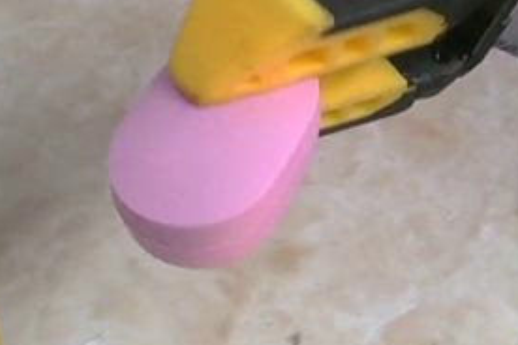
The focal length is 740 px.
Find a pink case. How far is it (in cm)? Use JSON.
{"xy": [216, 167], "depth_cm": 16.2}
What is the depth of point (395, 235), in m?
0.45
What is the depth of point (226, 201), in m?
0.16
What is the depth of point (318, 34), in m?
0.16
